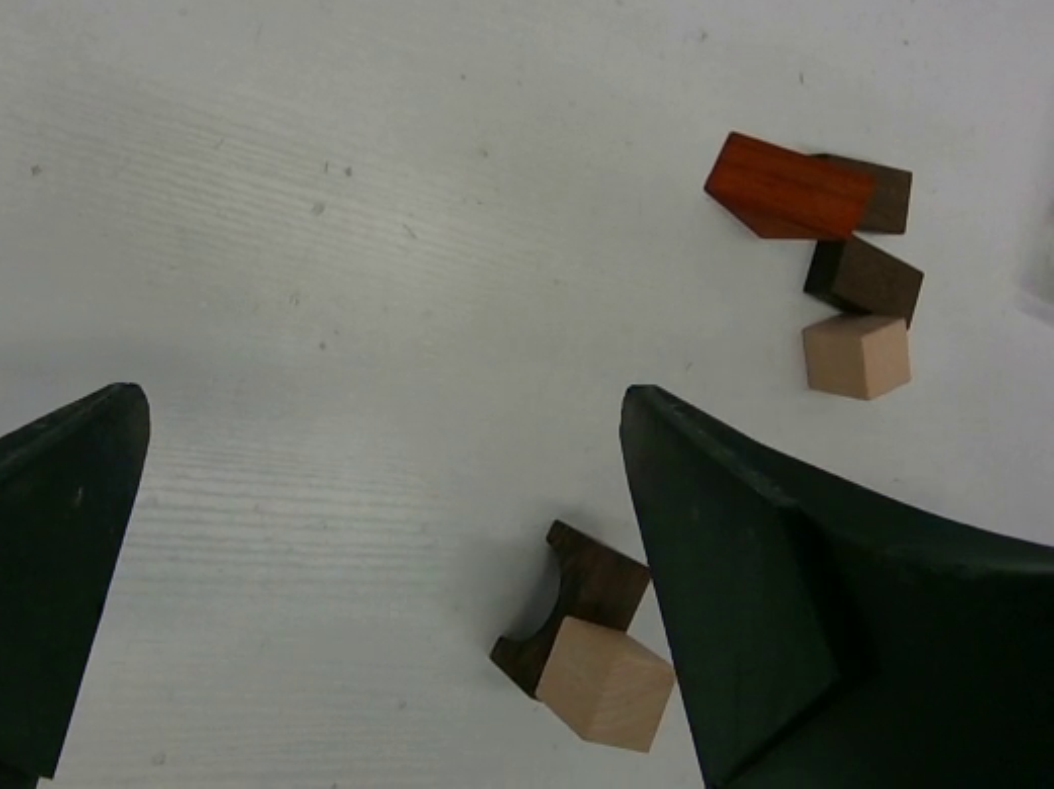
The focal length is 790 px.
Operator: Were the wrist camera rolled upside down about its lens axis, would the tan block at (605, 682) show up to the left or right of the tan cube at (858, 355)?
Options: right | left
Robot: right
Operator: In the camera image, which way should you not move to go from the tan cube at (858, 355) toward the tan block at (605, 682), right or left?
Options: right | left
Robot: right
